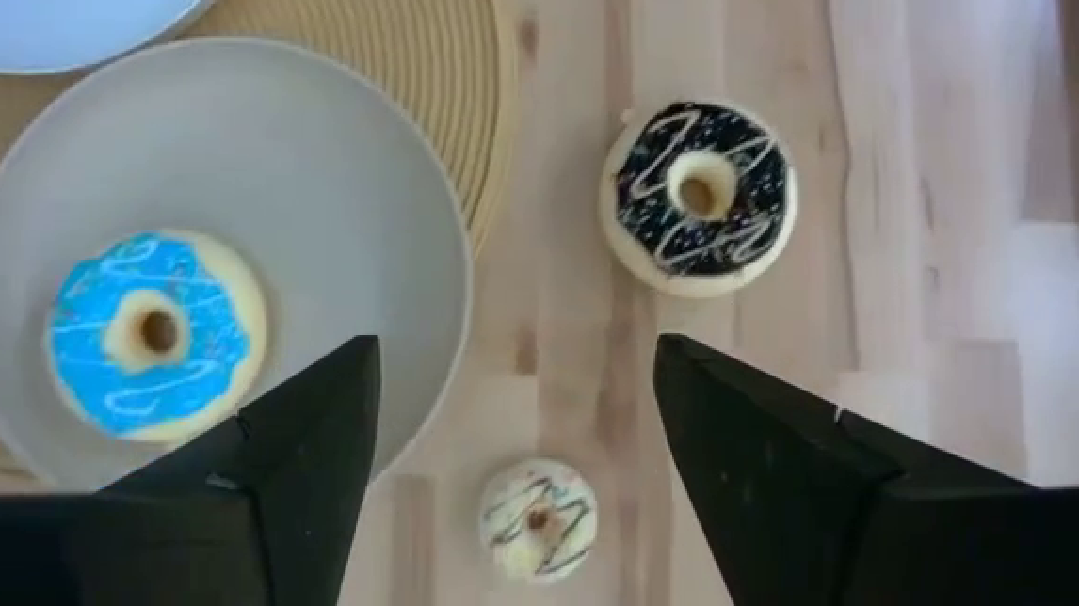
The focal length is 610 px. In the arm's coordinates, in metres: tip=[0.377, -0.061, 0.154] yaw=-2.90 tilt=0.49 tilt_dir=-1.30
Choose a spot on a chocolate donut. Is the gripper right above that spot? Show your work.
Chocolate donut: at (699, 191)
Going straight down, the gripper lands at: (505, 358)
Offset right in the picture ≈ 0.082 m
Offset up in the picture ≈ 0.070 m
Picture right, in the arm's axes = (cos(yaw), sin(yaw)) = (cos(-2.90), sin(-2.90)) = (-0.971, -0.239)
Picture up, in the arm's axes = (-sin(yaw), cos(yaw)) = (0.239, -0.971)
Move = offset right × picture right + offset up × picture up = 0.082 × (-0.971, -0.239) + 0.070 × (0.239, -0.971) = (-0.063, -0.088) m
Goal = tip + move = (0.377, -0.061) + (-0.063, -0.088) = (0.314, -0.149) m
Length of the move = √((-0.063)² + (-0.088)²) = 0.108 m
Lined up (within 0.02 m)? 0.108 ≥ 0.02, so no
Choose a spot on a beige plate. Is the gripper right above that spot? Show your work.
Beige plate: at (353, 174)
Going straight down, the gripper lands at: (505, 358)
Offset right in the picture ≈ -0.066 m
Offset up in the picture ≈ 0.078 m
Picture right, in the arm's axes = (cos(yaw), sin(yaw)) = (cos(-2.90), sin(-2.90)) = (-0.971, -0.239)
Picture up, in the arm's axes = (-sin(yaw), cos(yaw)) = (0.239, -0.971)
Move = offset right × picture right + offset up × picture up = -0.066 × (-0.971, -0.239) + 0.078 × (0.239, -0.971) = (0.083, -0.060) m
Goal = tip + move = (0.377, -0.061) + (0.083, -0.060) = (0.460, -0.121) m
Length of the move = √(0.083² + (-0.060)²) = 0.102 m
Lined up (within 0.02 m)? 0.102 ≥ 0.02, so no
